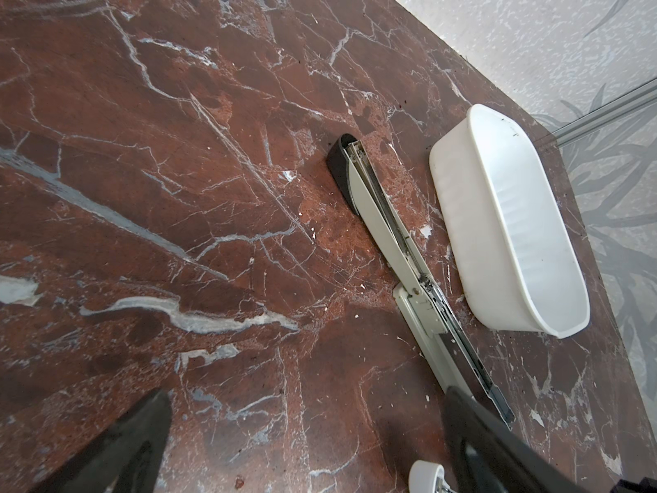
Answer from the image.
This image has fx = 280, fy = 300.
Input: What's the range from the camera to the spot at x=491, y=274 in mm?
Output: 295
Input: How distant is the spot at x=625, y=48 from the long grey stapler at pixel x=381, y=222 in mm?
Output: 725
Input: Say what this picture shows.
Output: A long stapler lies open beside an empty white plastic container on a reddish-brown marbled surface.
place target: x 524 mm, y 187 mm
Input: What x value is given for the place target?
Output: The x value for the place target is 524 mm.
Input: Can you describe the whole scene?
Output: A reddish-brown surface with pale veins fills most of the view, with an open long-arm stapler and an empty white container on its right side. Blurry dark gripper fingers reach in from the bottom, and a small white object sits between them. At the upper right is a pale grey area with a leaf pattern.
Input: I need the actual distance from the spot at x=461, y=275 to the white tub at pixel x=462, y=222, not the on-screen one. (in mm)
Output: 56
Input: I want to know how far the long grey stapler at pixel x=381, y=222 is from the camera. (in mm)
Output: 248
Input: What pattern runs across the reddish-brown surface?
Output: Pale, marble-like veins
